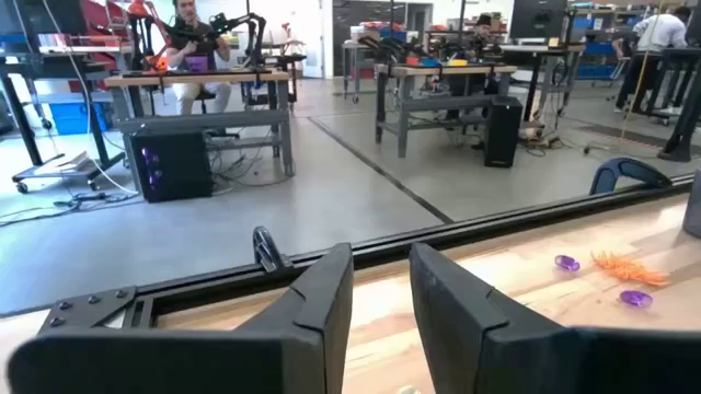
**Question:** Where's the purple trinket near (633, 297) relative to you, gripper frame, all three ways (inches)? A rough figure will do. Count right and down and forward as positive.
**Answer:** [10, 6, 7]

